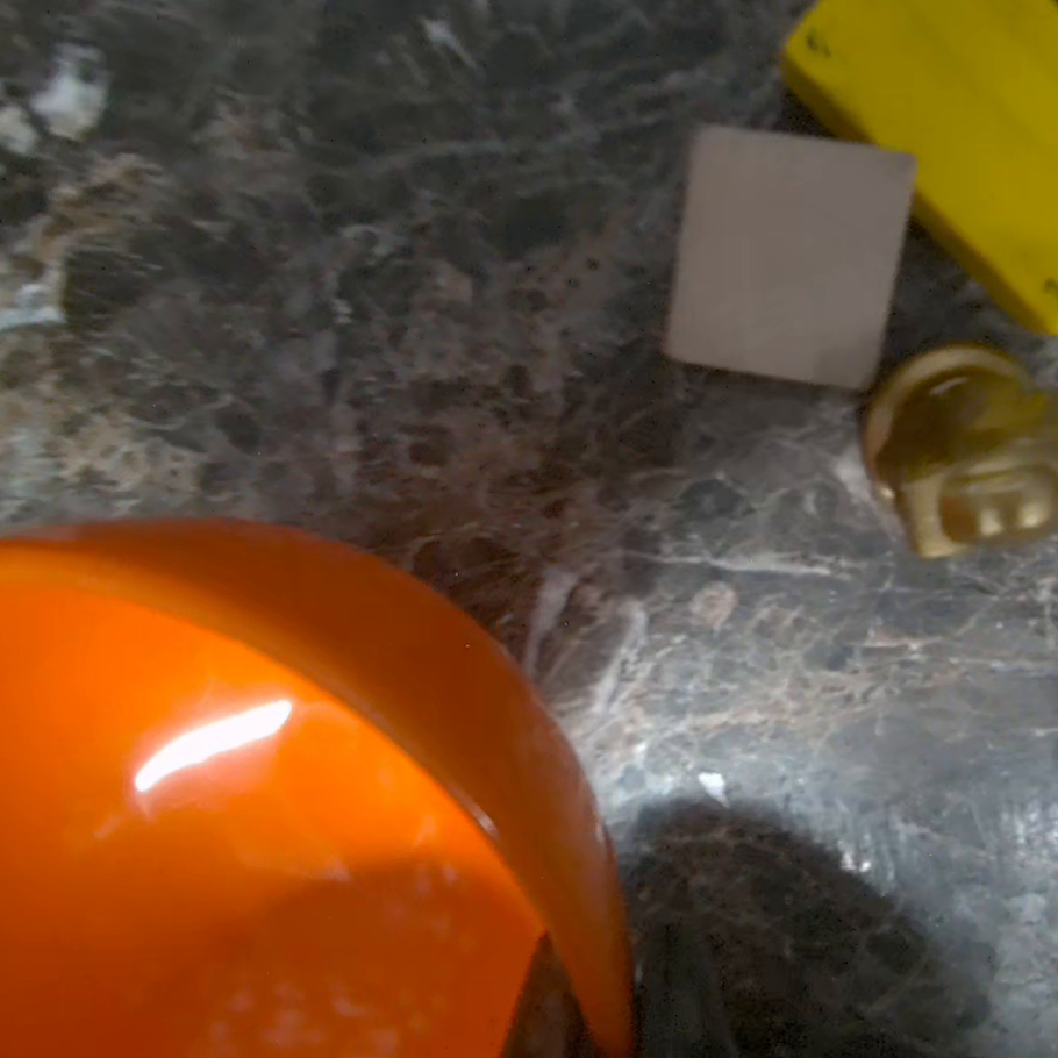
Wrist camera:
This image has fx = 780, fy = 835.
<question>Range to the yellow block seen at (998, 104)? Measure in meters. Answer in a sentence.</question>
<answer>The range from the camera to the yellow block seen at (998, 104) is 0.114 meters.</answer>
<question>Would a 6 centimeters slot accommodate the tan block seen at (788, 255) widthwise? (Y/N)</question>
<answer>Y</answer>
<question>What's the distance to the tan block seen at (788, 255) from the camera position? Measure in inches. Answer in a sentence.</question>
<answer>Seen from the camera, the tan block seen at (788, 255) lies at a depth of 4.2 inches.</answer>
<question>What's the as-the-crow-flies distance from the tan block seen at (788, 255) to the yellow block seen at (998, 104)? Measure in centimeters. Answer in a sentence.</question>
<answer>The yellow block seen at (998, 104) lies at a distance from the tan block seen at (788, 255) of about 3.9 centimeters.</answer>
